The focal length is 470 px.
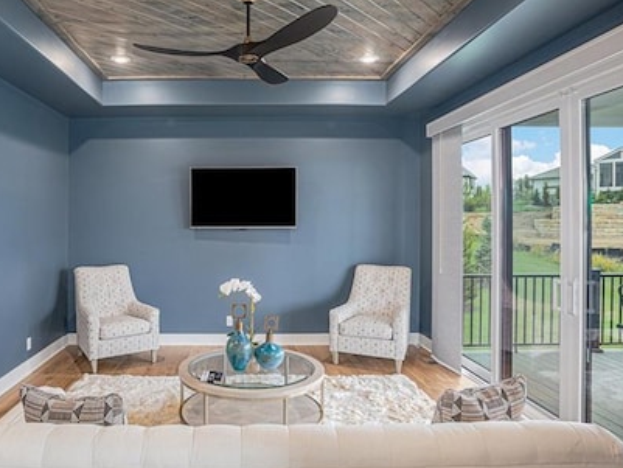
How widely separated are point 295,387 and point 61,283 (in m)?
3.45

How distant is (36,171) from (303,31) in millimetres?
3264

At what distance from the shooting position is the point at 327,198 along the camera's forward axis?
18.0 feet

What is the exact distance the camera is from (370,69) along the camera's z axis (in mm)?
4644

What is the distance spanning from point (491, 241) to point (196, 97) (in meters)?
3.15

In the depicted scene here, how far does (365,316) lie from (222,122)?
107 inches

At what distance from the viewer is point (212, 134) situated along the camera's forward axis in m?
5.33

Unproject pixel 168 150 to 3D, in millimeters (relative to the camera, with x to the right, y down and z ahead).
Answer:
(-1681, -982, 5285)

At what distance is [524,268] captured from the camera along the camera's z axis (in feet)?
12.7

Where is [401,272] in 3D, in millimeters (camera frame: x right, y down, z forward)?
(942, 411, 5175)

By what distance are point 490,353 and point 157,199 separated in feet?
12.4

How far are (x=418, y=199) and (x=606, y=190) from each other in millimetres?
2612

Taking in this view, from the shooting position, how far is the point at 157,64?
167 inches

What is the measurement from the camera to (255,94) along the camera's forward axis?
482 centimetres

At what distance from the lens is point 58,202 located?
4937mm

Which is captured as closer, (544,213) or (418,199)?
(544,213)

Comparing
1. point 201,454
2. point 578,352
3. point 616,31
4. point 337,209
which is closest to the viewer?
point 201,454

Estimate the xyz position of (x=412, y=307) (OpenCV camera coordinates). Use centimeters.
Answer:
(114, 84, 562)

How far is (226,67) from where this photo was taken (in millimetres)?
4338

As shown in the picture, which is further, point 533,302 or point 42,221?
point 42,221

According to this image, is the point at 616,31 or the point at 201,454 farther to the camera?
the point at 616,31

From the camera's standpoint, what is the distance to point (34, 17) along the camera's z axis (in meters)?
3.08

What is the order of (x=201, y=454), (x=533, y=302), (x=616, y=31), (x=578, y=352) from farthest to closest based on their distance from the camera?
(x=533, y=302) > (x=578, y=352) > (x=616, y=31) > (x=201, y=454)
